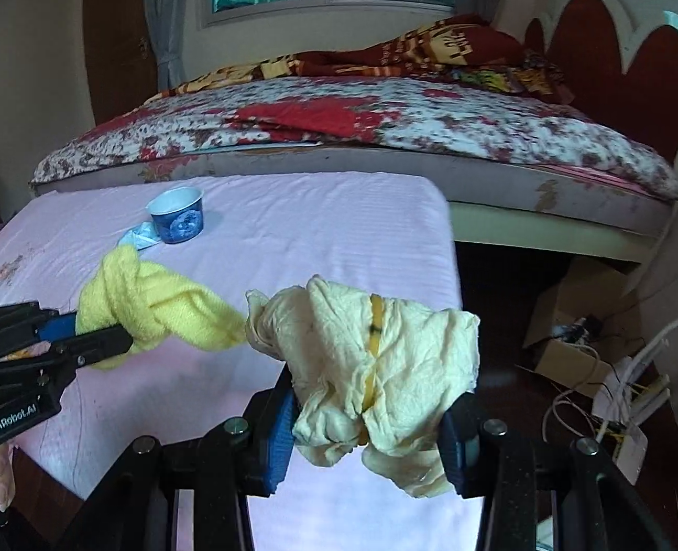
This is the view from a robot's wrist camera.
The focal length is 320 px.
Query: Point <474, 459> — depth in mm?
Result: 65 millimetres
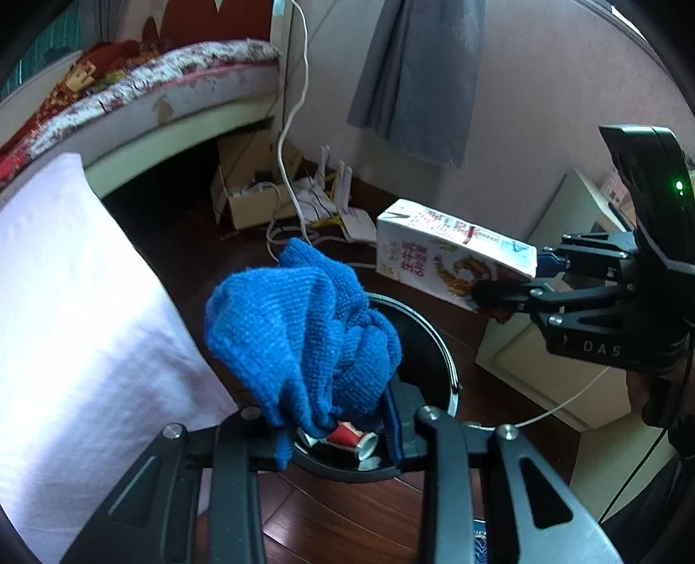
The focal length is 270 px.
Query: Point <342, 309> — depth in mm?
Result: 85 millimetres
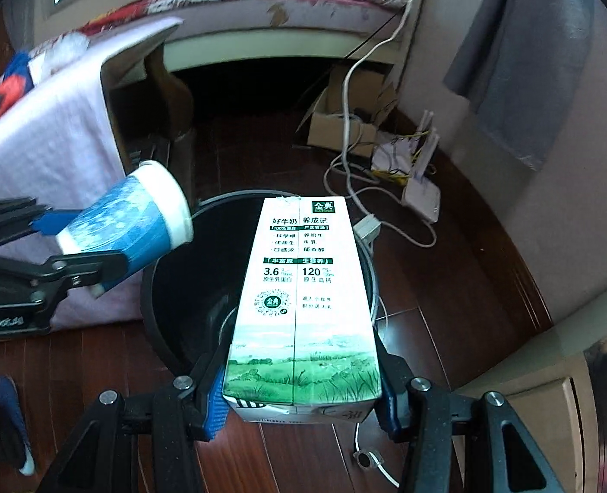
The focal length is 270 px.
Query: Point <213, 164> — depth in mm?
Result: 710 millimetres
